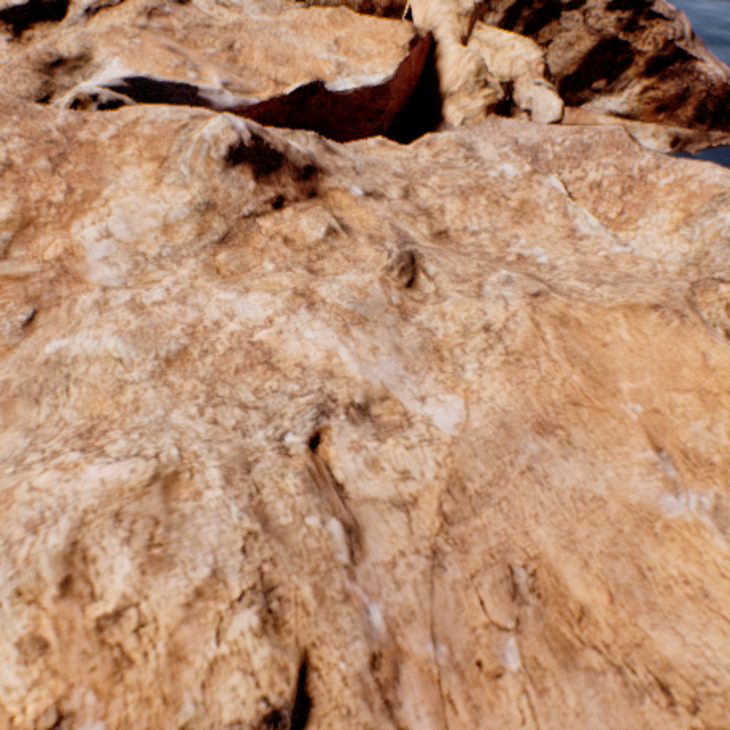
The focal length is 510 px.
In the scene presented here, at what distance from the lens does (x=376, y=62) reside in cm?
3489

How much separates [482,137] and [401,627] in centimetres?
3363

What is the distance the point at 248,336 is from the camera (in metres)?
15.9

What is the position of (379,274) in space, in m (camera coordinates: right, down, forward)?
(0.45, -3.38, 18.97)

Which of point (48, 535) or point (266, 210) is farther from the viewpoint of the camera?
point (266, 210)

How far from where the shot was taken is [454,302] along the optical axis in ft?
58.7

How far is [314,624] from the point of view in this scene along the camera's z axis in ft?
33.6

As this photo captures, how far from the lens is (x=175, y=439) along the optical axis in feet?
40.1

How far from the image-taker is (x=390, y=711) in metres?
9.94

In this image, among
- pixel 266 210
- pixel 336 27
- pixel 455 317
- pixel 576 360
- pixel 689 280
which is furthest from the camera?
pixel 336 27

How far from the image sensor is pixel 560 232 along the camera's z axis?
2285 cm

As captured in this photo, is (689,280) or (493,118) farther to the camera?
(493,118)

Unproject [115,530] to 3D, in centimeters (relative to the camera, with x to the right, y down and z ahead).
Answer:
(-523, 344, 1023)

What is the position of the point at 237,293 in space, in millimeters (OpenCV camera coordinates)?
(-4570, -2549, 17656)

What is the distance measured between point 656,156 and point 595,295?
1951cm

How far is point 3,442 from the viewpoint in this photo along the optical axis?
41.6ft

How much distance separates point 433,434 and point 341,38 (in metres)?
33.5

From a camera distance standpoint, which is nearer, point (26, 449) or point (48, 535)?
point (48, 535)

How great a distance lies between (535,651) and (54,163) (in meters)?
23.7

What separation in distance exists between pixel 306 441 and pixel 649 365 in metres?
11.0

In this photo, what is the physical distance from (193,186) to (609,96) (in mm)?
49283

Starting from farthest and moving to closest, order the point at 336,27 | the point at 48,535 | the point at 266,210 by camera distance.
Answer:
the point at 336,27
the point at 266,210
the point at 48,535

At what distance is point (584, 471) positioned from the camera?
14.8 meters
